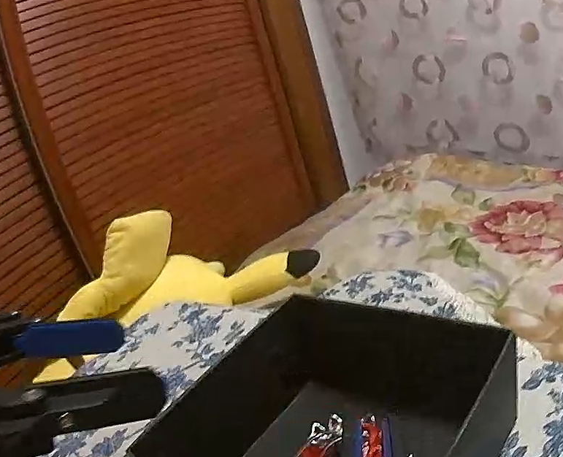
Query: Which is further off, the spot at pixel (407,319) or the spot at pixel (415,50)?
Result: the spot at pixel (415,50)
Query: How far apart are the spot at pixel (261,296) and the spot at pixel (253,428) in real space, point to point?
Result: 509 millimetres
Query: Say whether the spot at pixel (253,428) is located less than 140 millimetres from the camera that shot this.
Result: no
Query: What's the depth of the spot at pixel (261,296) in this frame?
Result: 739 millimetres
